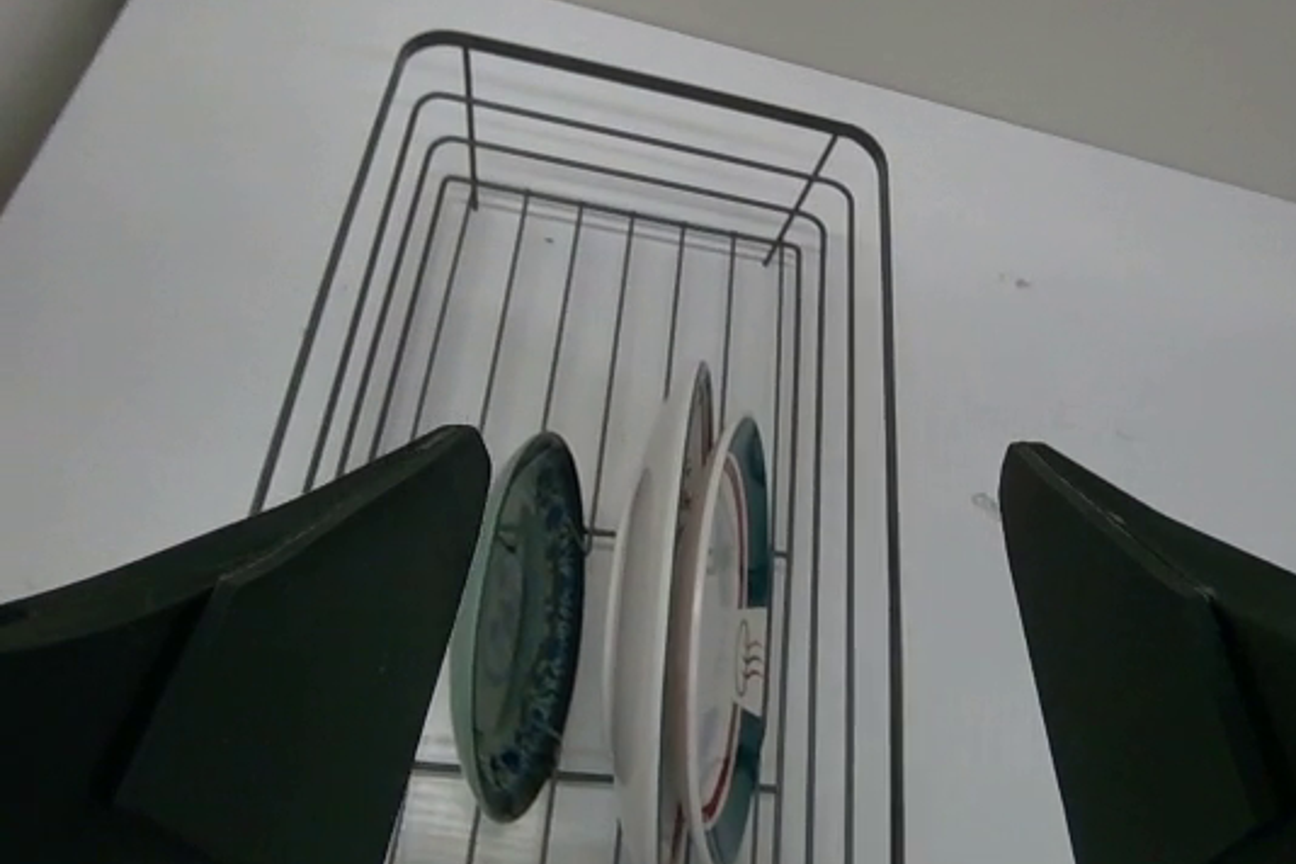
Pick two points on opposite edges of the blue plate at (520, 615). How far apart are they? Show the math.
Actual size ≈ 14.2 cm
Edge pixels: (487, 814), (550, 436)
Size in the image = √((550 − 487)² + (814 − 436)²) = 383 px
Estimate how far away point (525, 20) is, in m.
0.62
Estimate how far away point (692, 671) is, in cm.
30.2
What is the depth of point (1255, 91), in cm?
66.3
